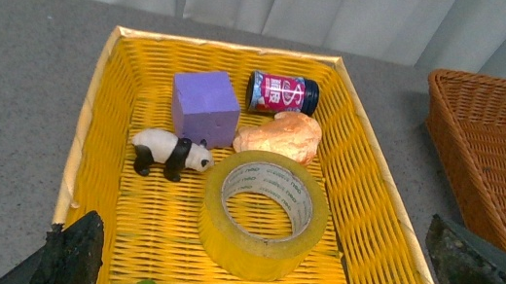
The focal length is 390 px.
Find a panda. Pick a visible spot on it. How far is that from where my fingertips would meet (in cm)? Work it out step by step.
Where the fingertips would meet: at (264, 226), depth ≈ 10.2 cm
Panda: at (158, 145), depth ≈ 36.3 cm
Forward = object depth - fingertip depth = 36.3 - 10.2 = 26.1 cm
Right of the fingertips ≈ -7.3 cm
Down from the fingertips ≈ -2.8 cm
Total distance = √(forward² + right² + down²) = √(26.1² + (-7.3)² + (-2.8)²) = 27.2 cm
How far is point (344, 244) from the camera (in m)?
0.375
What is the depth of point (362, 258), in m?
0.354
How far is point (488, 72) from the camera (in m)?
0.654
